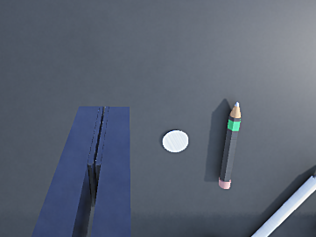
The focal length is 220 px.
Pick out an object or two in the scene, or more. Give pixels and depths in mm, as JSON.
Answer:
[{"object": "coin", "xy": [175, 140], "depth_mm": 217}, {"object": "pen", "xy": [281, 214], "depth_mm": 268}, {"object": "pencil", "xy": [229, 147], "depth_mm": 217}]

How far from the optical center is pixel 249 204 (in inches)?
10.58

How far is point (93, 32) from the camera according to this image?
0.528 feet

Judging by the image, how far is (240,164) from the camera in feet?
0.789

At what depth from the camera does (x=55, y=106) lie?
0.189m

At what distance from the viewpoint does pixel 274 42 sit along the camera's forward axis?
0.182m

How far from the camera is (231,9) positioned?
16.5 cm
